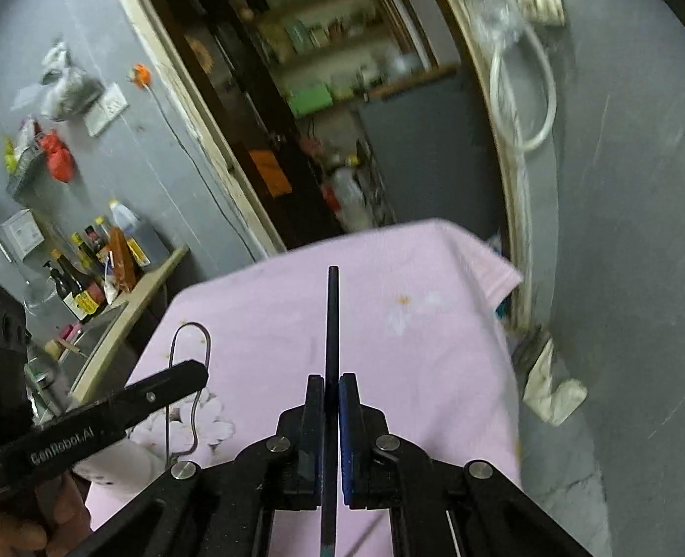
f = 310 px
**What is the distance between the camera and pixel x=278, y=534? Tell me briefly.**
In this image, the depth of pixel x=278, y=534 is roughly 15.2 centimeters.

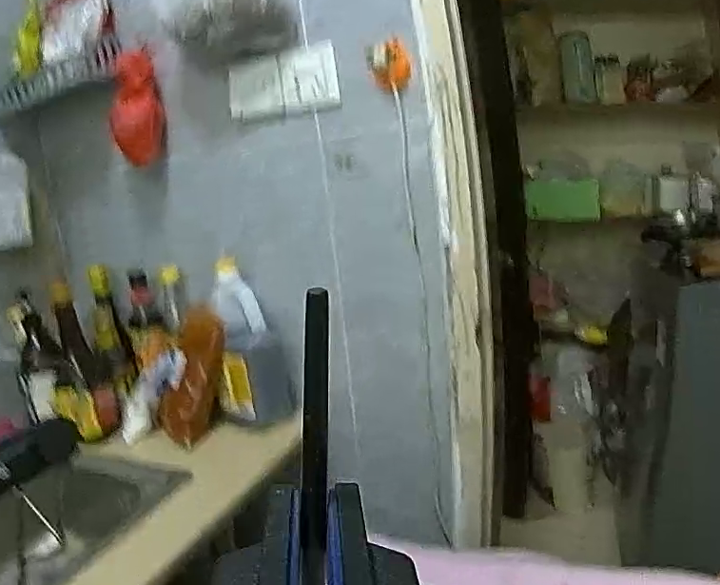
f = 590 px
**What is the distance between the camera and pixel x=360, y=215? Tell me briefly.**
In this image, the depth of pixel x=360, y=215 is roughly 81.2 centimeters.

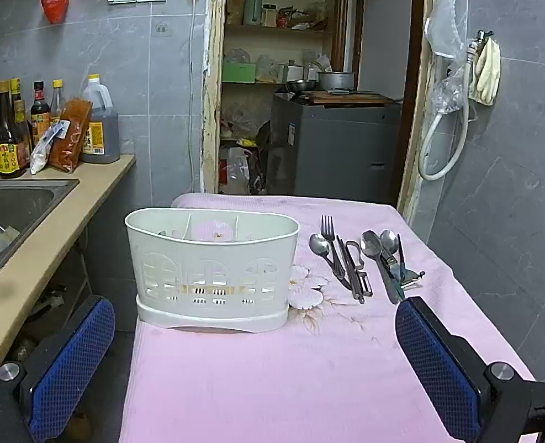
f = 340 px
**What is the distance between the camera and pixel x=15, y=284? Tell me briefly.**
In this image, the depth of pixel x=15, y=284 is roughly 37.4 centimeters.

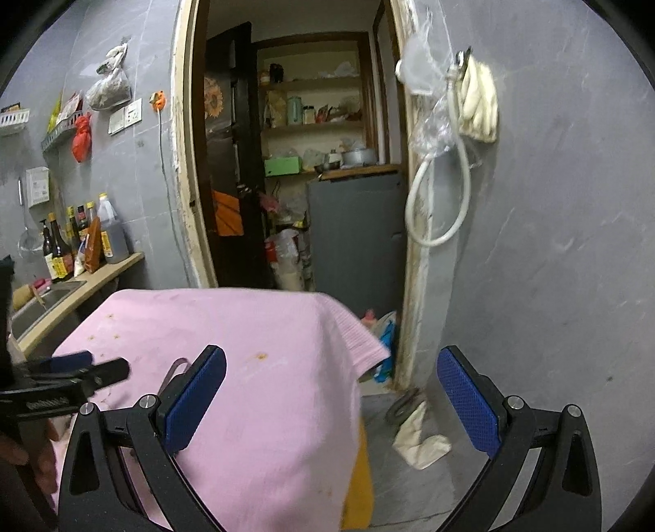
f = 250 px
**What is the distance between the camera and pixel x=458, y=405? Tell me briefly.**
In this image, the depth of pixel x=458, y=405 is roughly 8.3 centimeters.

